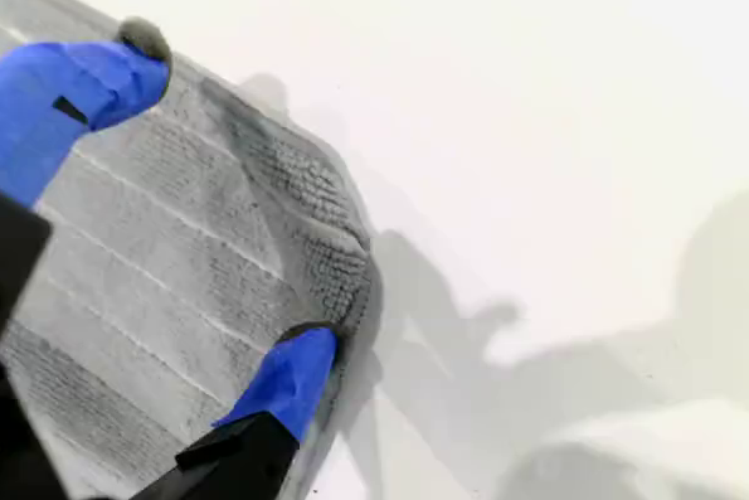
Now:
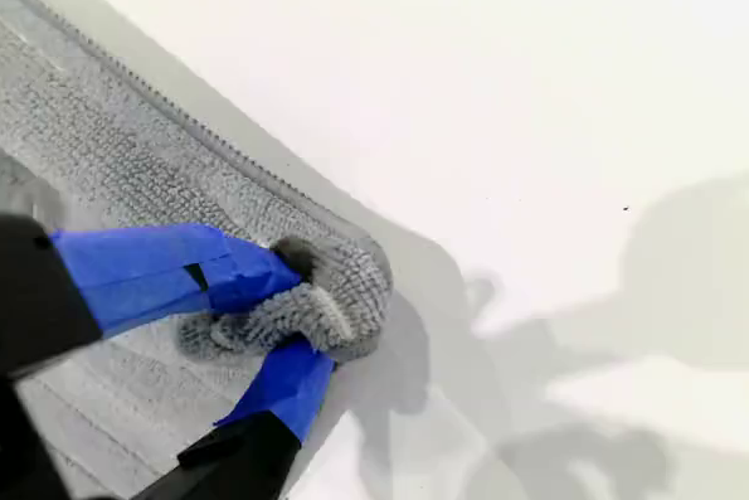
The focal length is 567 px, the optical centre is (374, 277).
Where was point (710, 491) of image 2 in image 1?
out of view
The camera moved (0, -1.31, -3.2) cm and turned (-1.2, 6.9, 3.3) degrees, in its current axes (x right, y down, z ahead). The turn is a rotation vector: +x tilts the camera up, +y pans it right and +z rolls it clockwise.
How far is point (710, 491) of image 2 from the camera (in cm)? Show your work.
Match in image 1: out of view, so can't triangulate
Depth by eye ~ 15.8 cm
